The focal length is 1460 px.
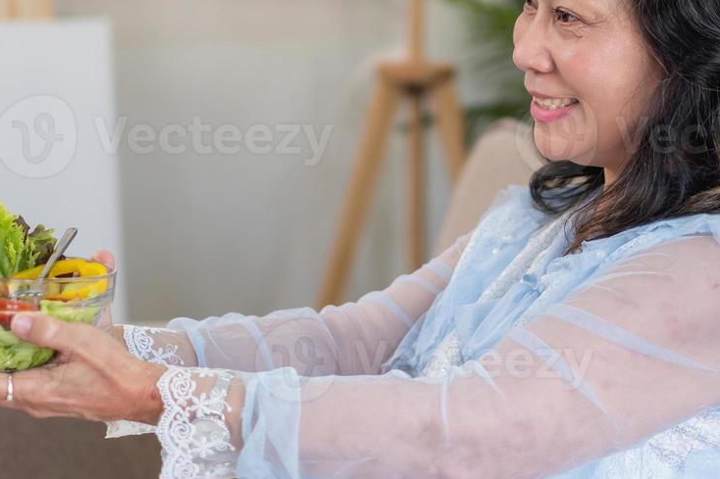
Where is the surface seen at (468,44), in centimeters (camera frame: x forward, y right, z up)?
(389, 29, 52)

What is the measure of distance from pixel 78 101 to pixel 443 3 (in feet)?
4.03

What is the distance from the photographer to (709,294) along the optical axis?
121 cm

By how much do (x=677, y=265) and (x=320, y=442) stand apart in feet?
1.11

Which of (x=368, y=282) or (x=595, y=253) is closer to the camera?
(x=595, y=253)

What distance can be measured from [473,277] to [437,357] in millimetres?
106

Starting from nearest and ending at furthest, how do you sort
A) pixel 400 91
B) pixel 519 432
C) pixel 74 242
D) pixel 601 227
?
pixel 519 432 < pixel 601 227 < pixel 74 242 < pixel 400 91

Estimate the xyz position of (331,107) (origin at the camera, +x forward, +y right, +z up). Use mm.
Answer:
(3794, -76, 346)

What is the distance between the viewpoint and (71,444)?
6.93 feet

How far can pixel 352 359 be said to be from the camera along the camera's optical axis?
1600 millimetres

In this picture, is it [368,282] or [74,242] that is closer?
[74,242]

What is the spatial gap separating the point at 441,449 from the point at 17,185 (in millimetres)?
2020

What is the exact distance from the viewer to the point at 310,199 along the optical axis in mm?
3849

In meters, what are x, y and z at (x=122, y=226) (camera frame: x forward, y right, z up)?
(3.65, -0.60, 0.03)

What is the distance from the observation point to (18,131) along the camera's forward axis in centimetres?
294

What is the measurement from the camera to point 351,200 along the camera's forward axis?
3529mm

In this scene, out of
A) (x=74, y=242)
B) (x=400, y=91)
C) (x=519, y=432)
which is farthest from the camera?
(x=400, y=91)

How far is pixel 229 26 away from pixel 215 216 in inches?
19.3

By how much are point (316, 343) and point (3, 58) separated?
157 centimetres

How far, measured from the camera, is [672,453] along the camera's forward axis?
4.06 feet

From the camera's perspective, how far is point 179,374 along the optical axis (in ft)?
3.76

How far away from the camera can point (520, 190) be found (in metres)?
1.59
